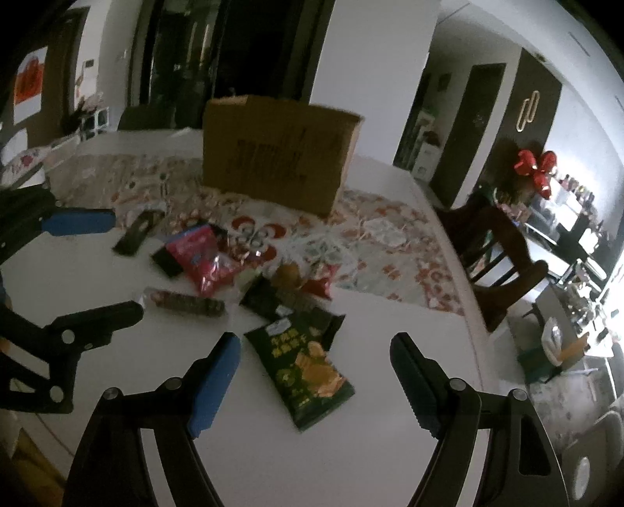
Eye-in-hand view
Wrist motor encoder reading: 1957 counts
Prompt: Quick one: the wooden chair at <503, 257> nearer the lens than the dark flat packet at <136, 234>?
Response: No.

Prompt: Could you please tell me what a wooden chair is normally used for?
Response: It is normally used for sitting on.

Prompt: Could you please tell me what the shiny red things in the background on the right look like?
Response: Shiny red balloons

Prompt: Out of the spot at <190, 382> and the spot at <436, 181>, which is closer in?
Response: spot at <190, 382>

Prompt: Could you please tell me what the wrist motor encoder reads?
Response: The wrist motor encoder reads 1957 counts.

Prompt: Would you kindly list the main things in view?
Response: There is a table with a patterned runner, a cardboard box, several packaged items, a wooden chair, some red balloons and black gripper parts.

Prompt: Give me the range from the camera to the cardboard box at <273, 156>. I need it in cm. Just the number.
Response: 31.1

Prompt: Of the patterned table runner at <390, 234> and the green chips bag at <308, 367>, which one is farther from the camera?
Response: patterned table runner

